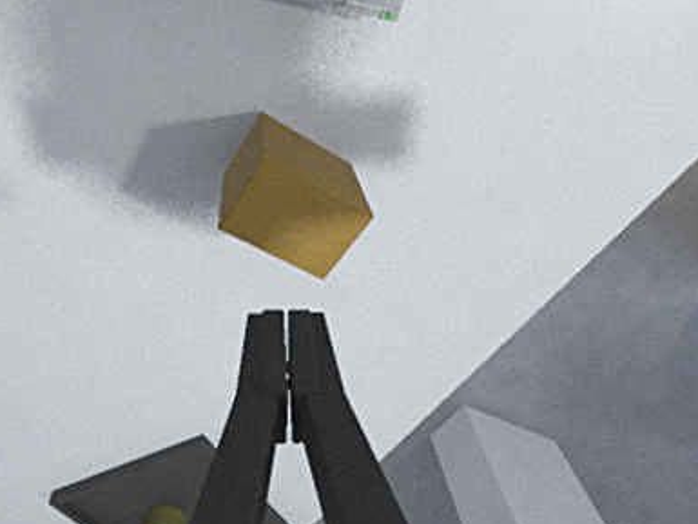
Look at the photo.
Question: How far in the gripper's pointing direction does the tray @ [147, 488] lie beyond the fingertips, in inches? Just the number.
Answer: 6.0

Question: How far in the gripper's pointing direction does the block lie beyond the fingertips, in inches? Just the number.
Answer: 3.5

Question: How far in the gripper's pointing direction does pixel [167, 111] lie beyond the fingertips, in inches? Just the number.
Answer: 6.0

